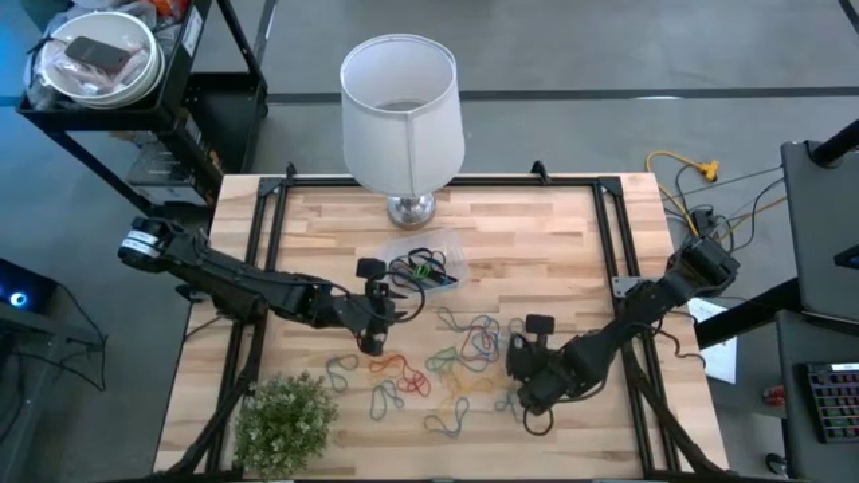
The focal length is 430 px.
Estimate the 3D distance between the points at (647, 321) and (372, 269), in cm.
47.8
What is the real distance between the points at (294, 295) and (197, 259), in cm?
15.8
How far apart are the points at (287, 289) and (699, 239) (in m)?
0.677
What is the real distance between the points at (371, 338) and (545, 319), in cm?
35.6
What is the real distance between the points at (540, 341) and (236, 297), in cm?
63.3
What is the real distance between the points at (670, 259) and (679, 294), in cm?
7.5
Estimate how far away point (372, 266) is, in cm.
81.6
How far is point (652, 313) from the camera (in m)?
0.658
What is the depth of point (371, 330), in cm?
83.7
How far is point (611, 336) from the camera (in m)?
0.689
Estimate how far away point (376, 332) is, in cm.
82.3
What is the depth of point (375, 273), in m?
0.816
